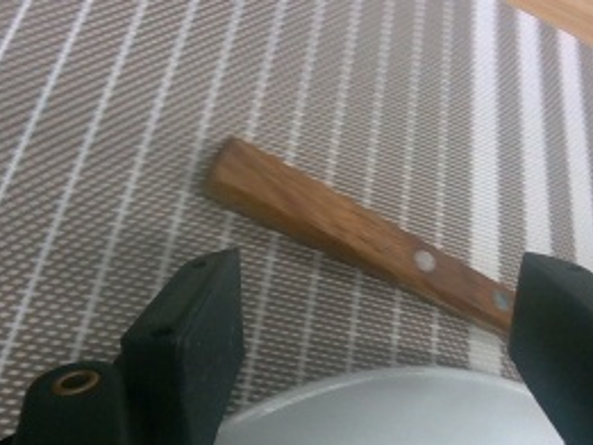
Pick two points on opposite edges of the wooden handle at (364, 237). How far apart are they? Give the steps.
True size ~ 1.5 cm
Edges: (352, 263), (376, 214)
Size in pixels = sqrt((376 - 352)**2 + (263 - 214)**2) = 55 px
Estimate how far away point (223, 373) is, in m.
0.09
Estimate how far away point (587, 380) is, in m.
0.08
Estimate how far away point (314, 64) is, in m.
0.16
